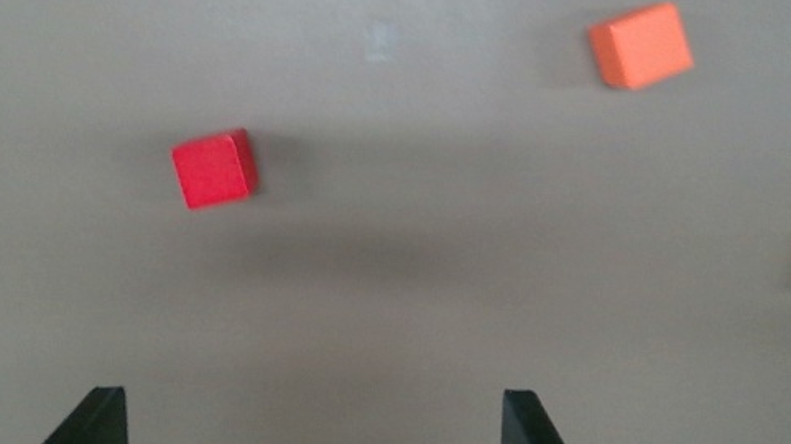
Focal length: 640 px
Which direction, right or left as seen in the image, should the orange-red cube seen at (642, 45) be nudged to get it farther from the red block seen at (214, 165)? right
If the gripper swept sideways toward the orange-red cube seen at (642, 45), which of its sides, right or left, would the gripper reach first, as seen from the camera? left
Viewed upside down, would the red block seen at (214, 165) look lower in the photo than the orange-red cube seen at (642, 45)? no
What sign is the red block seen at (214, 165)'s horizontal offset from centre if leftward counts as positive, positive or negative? positive
